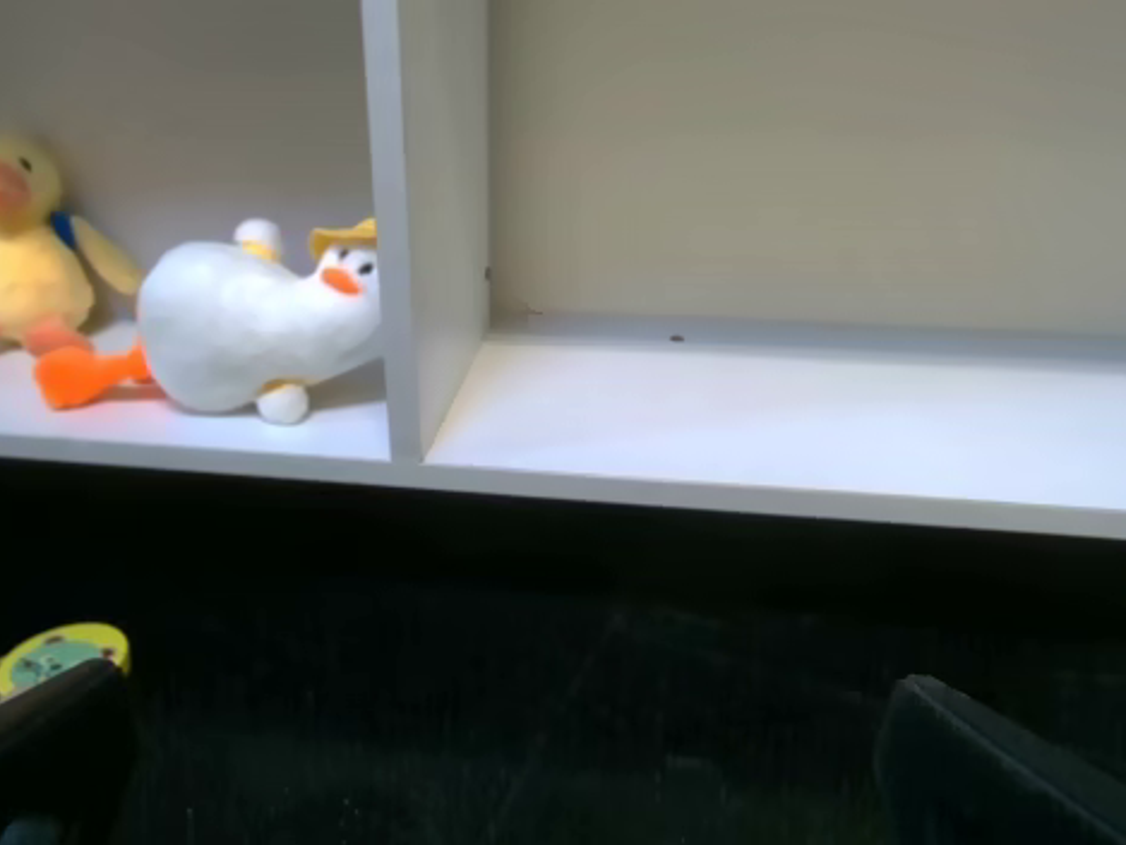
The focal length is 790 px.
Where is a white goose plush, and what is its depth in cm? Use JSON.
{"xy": [253, 332], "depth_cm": 33.5}
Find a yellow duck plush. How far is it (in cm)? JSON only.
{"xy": [18, 250], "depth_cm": 41.7}
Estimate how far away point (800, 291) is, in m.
0.47
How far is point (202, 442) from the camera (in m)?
0.34
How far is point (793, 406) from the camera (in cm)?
37.4
